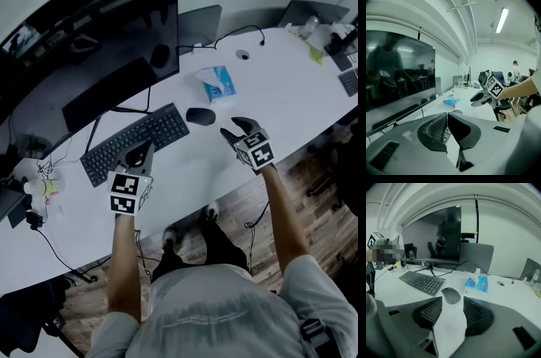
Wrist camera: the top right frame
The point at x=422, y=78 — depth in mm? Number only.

239

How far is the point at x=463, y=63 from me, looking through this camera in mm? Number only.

2075

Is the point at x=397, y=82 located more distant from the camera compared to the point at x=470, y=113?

Nope

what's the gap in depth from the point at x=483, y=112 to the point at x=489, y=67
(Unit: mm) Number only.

2029

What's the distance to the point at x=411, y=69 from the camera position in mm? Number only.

175

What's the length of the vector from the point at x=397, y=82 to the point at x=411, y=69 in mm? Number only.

84

